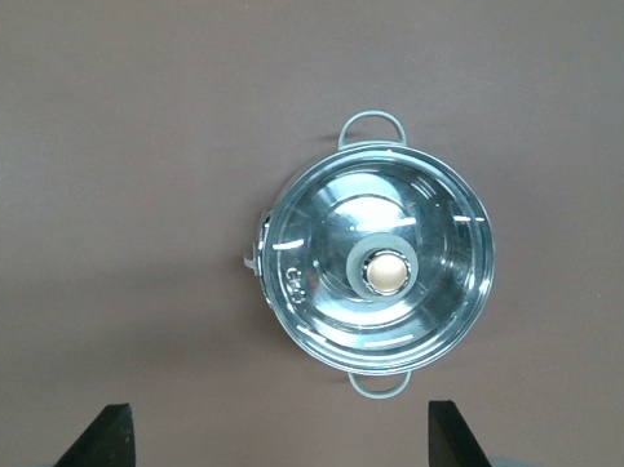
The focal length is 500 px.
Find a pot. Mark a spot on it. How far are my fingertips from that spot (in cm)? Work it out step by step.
Where the fingertips would meet: at (281, 410), depth ≈ 16.4 cm
Pot: at (372, 262), depth ≈ 47.7 cm
Forward = object depth − fingertip depth = 47.7 − 16.4 = 31.3 cm
Right of the fingertips ≈ 6.6 cm
Down from the fingertips ≈ -2.8 cm
Distance = √(forward² + right² + down²) = √(31.3² + 6.6² + (-2.8)²) = 32.1 cm
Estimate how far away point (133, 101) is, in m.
0.623
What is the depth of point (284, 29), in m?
0.617
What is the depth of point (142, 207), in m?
0.637
